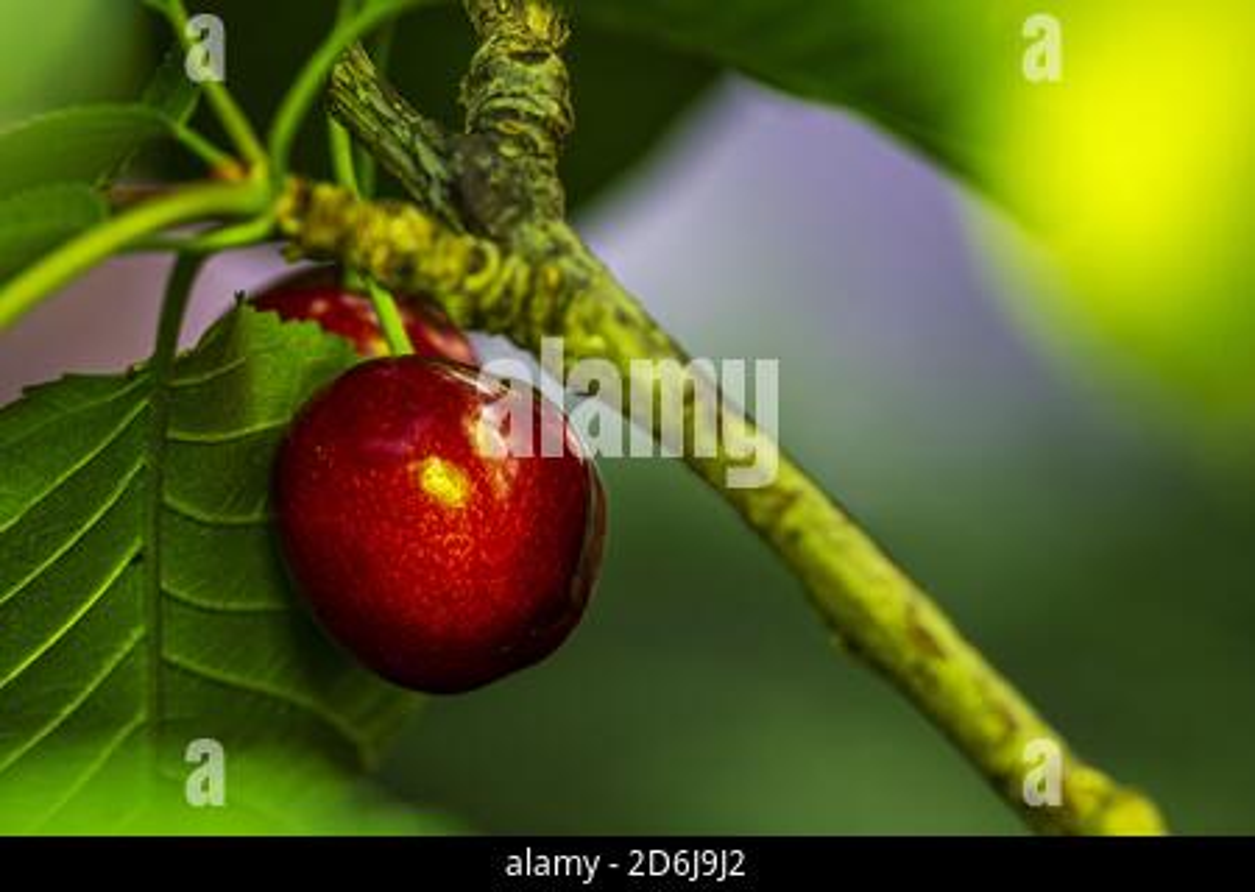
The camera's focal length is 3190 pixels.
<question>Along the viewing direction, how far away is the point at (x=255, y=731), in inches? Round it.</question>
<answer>roughly 9 inches</answer>
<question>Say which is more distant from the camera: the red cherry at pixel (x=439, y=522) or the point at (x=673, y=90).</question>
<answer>the point at (x=673, y=90)</answer>
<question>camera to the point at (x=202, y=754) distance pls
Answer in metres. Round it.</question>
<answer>roughly 0.23 metres</answer>
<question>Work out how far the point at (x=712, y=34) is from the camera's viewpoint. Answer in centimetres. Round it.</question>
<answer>roughly 18 centimetres</answer>
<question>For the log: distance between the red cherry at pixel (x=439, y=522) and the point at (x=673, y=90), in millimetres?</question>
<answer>roughly 70 millimetres</answer>
